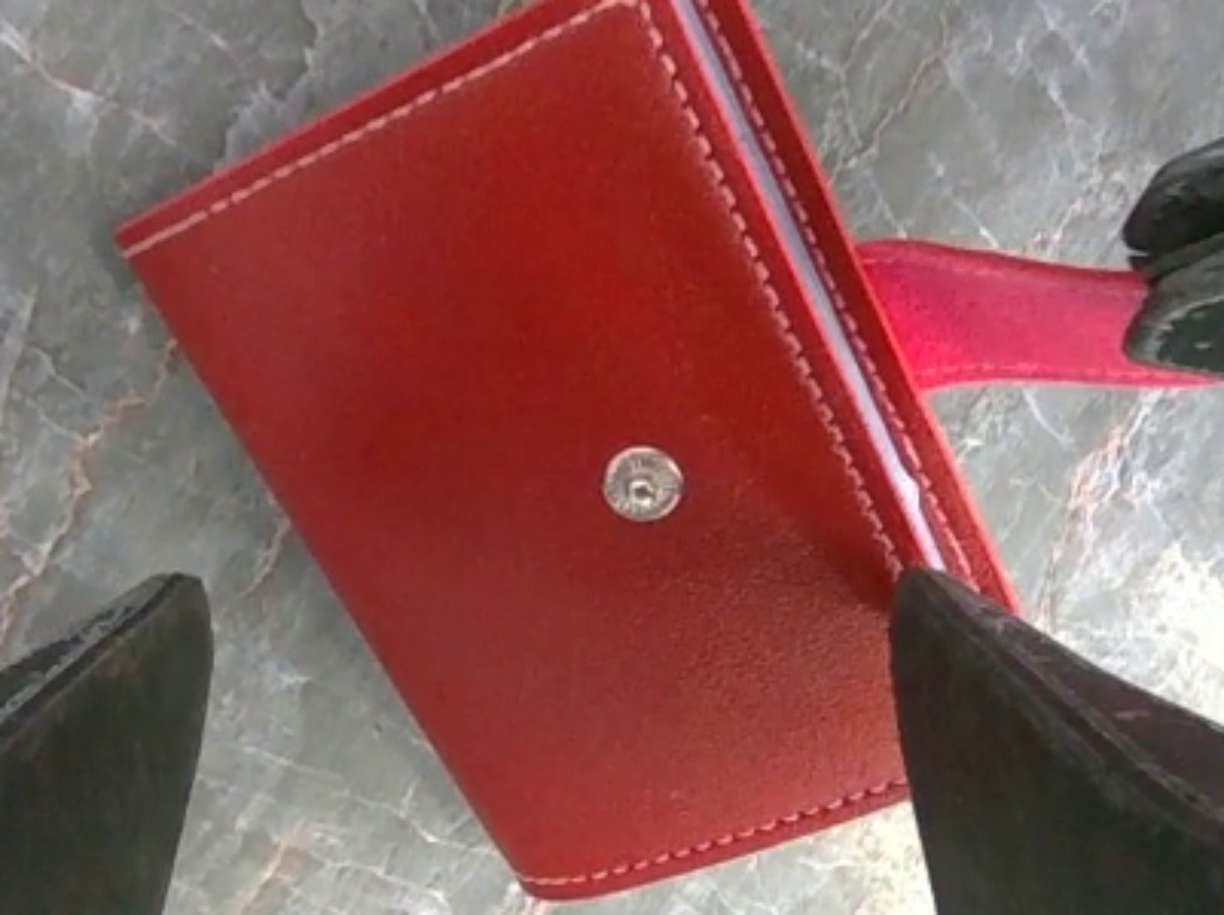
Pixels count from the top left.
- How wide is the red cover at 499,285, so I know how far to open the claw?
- 0.073 meters
